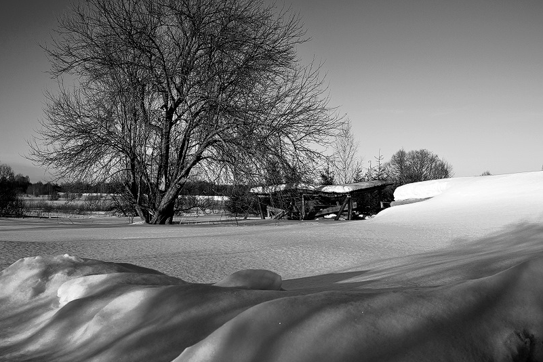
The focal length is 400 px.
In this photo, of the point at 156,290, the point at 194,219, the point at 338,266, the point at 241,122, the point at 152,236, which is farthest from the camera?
the point at 194,219

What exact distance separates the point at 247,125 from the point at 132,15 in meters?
3.33

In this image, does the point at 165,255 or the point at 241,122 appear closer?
the point at 165,255

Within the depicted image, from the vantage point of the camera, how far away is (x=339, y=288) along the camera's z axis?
194 cm

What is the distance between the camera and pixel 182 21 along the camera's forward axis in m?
7.80

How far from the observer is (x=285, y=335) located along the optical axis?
0.91 m

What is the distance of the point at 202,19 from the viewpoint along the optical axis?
25.4ft

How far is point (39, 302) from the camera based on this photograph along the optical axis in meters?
1.60

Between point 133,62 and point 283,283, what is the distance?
6.70 m

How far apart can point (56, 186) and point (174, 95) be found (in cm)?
397

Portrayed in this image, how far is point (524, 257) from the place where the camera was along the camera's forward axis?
1.88 metres

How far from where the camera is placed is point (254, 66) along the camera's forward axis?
25.9 ft

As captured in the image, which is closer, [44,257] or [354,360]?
[354,360]

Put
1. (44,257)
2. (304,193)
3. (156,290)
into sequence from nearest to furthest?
1. (156,290)
2. (44,257)
3. (304,193)

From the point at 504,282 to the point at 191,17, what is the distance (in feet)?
25.8

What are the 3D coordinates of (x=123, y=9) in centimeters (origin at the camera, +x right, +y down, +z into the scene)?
(-293, -340, 780)

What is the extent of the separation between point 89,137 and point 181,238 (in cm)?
502

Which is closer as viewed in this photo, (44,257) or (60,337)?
(60,337)

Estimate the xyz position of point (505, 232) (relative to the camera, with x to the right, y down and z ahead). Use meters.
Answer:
(1.58, 0.35, 2.65)

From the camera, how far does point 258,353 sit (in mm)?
862

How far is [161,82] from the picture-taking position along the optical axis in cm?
796

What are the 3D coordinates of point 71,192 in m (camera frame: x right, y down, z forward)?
(-5.04, 0.28, 10.03)

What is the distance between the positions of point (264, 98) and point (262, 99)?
0.08m
